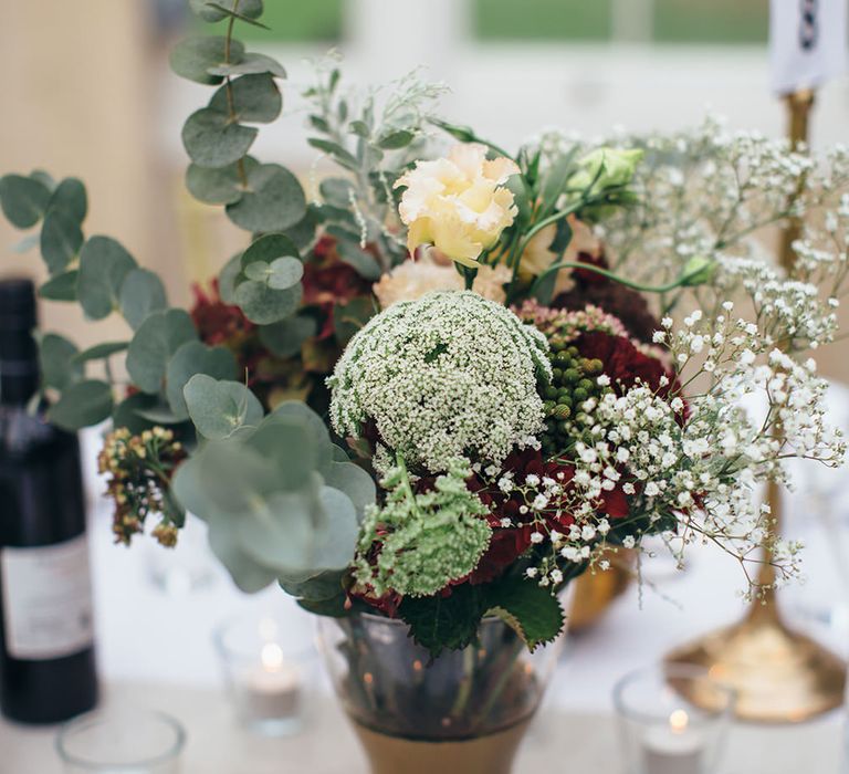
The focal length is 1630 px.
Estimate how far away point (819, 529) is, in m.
1.21
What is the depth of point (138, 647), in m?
1.04
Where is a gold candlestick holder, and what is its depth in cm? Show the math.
Pixel: (763, 634)
Opposite edges: (767, 718), (794, 94)
Apparent span = √((794 - 767)² + (718 - 94)²) = 625 px
Physical span ≈ 38.0 cm
Distance = focal length × physical span / apparent span = 1630 × 38.0 / 625 = 99.1 cm
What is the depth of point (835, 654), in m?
1.01
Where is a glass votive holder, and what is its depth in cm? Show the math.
Pixel: (122, 743)
Opposite edges: (56, 744), (185, 741)
Apparent span = √((185 - 56)² + (744 - 741)²) = 129 px
Physical span ≈ 6.7 cm
Distance = focal length × physical span / apparent span = 1630 × 6.7 / 129 = 84.7 cm
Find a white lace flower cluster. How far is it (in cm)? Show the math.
Pixel: (443, 379)
Opposite edges: (328, 382), (549, 375)
Apparent span = √((549 - 328)² + (382 - 375)²) = 221 px
Physical span ≈ 9.0 cm
Distance = focal length × physical span / apparent span = 1630 × 9.0 / 221 = 66.4 cm
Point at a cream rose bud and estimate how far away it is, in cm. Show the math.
Pixel: (458, 202)
Opposite edges: (407, 240), (513, 161)
Apparent span = √((513 - 407)² + (240 - 161)²) = 132 px
Physical span ≈ 5.5 cm
Distance = focal length × physical span / apparent span = 1630 × 5.5 / 132 = 67.9 cm
